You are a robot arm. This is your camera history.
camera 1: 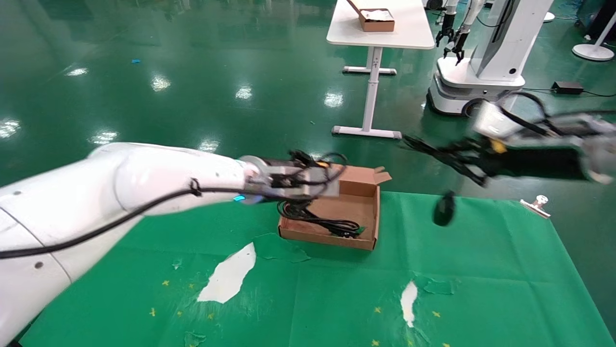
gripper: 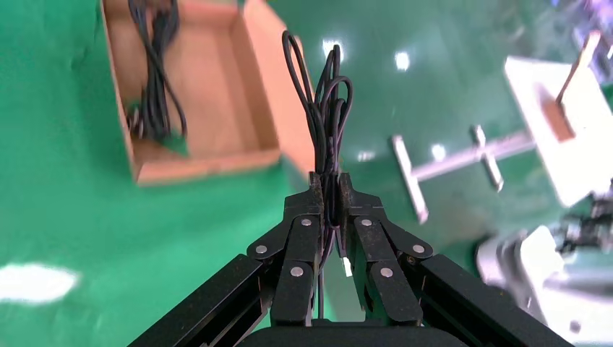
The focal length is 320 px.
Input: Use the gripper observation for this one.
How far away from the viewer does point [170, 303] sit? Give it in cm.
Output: About 36.2 cm
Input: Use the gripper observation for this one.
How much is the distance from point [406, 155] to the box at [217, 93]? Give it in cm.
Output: About 40.6 cm
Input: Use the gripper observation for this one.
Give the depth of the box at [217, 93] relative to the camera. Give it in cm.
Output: About 47.6 cm
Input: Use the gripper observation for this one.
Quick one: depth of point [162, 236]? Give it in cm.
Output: About 37.9 cm
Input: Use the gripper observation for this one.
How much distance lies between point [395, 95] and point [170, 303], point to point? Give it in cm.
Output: About 60.2 cm
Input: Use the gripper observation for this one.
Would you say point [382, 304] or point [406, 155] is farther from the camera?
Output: Point [406, 155]
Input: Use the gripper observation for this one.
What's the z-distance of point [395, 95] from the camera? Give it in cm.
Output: About 71.5 cm
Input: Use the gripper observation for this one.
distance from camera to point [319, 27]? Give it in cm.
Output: About 64.8 cm
